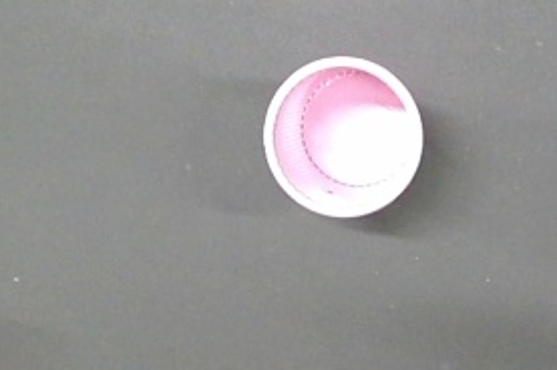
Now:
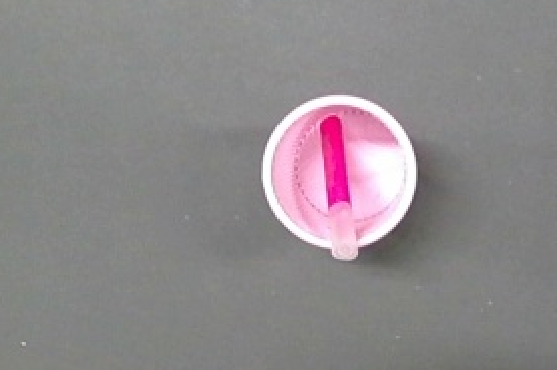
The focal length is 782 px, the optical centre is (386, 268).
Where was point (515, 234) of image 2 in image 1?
[521, 212]
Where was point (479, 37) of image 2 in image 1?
[503, 4]
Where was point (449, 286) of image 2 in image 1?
[448, 259]
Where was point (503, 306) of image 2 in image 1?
[502, 285]
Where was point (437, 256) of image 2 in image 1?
[439, 228]
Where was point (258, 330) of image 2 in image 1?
[251, 287]
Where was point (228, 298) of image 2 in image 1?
[223, 252]
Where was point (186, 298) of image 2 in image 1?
[181, 248]
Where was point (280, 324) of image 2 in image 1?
[274, 283]
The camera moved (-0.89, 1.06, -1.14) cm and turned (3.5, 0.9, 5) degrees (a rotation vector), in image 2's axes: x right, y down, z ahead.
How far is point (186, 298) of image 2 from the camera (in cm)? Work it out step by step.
Match in image 1: (181, 248)
Lens distortion: small
Corrected for the turn = (181, 248) rotated by (-3.5, -0.9, -5) degrees = (169, 314)
Disparity in x = 169 − 186 = -17 px
Pixels from centre = 169 − 386 = -217 px
Depth = (focal length × move right − pixels from centre × move ahead) ÷ disparity = (782 × (-0.89) − (-217) × (-1.14)) ÷ (-17) = (-695.98 − 247.38) ÷ (-17) = -943.36 ÷ (-17) = 55.5 cm
